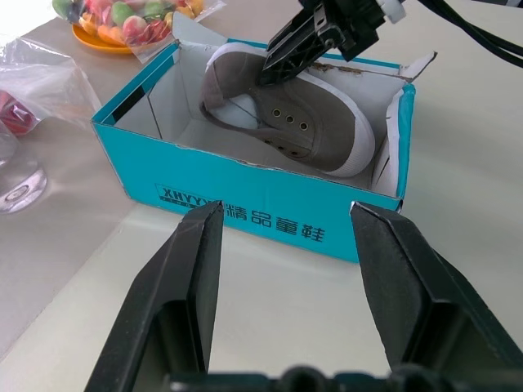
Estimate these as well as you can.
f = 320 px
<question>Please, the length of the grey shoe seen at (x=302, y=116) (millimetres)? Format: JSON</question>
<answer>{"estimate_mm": 153}</answer>
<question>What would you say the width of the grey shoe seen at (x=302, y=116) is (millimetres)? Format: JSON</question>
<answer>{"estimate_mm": 66}</answer>
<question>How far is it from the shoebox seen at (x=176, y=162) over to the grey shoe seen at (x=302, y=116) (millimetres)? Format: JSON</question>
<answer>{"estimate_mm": 110}</answer>
